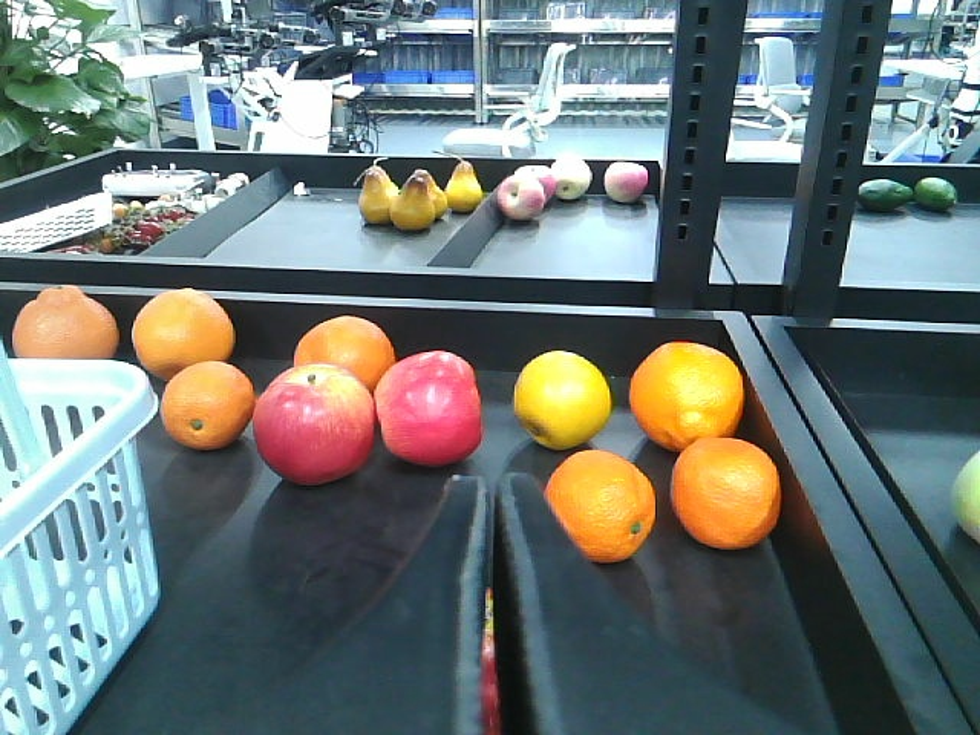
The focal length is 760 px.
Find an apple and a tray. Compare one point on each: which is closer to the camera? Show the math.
Apple: pixel (314, 412), depth ≈ 56.9 cm
Tray: pixel (885, 391), depth ≈ 74.8 cm
Compare the depths: 56.9 < 74.8
Closer to the camera: apple
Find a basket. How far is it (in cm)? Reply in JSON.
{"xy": [80, 585], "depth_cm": 37.2}
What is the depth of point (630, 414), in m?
0.718
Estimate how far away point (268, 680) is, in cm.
43.2
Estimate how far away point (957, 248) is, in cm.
116.9
